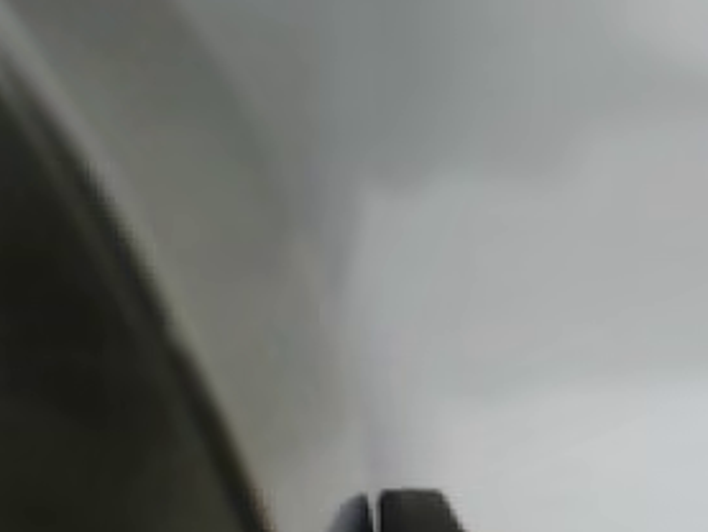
[request] What's the distance to the spot at pixel x=596, y=392 from the camera position? Answer in mm.
[reply] 197 mm
[request] Would you say the spot at pixel x=619, y=267 sits under 500 mm away from the camera?
[reply] Yes
[request] which is nearer, the spot at pixel x=400, y=515 or the spot at pixel x=543, y=280
[reply] The spot at pixel x=400, y=515
[request] How far does the spot at pixel x=494, y=502 lie from the point of view of this shot? Answer in mm.
[reply] 204 mm
[request] Work out how far the spot at pixel x=663, y=277 is from the spot at pixel x=400, y=515. Answer in mm.
[reply] 92 mm
[request] In this picture, how far from the camera is the spot at pixel x=670, y=413? Answer in mm.
[reply] 194 mm
[request] Estimate depth: the spot at pixel x=663, y=277. Answer in mm.
[reply] 191 mm
